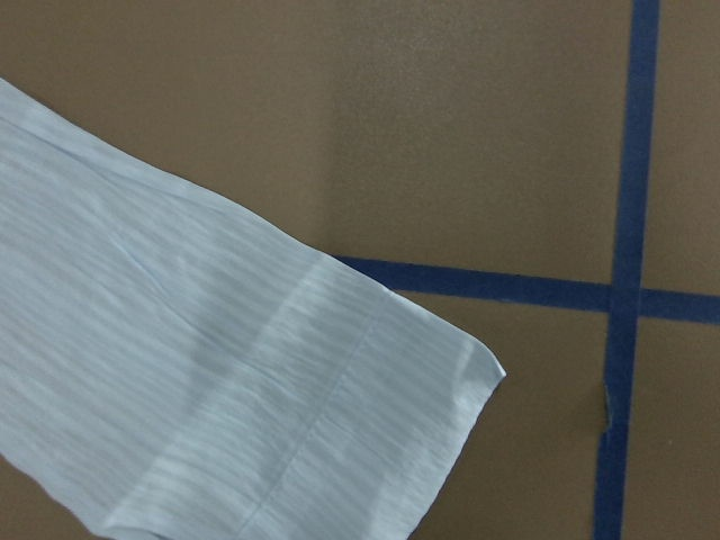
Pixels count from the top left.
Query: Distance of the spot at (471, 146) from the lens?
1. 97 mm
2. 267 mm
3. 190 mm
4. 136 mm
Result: 3.
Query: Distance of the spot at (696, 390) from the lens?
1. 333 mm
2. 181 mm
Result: 2.
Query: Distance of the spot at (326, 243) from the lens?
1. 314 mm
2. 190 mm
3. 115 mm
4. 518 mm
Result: 2.
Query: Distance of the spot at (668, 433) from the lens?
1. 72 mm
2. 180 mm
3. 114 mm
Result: 2.
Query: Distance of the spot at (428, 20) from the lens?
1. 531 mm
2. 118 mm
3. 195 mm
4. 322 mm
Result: 3.
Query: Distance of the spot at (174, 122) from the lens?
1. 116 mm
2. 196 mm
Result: 2.
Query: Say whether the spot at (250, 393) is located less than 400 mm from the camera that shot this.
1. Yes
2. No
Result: 1.
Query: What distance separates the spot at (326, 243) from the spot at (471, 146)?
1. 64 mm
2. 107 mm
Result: 1.
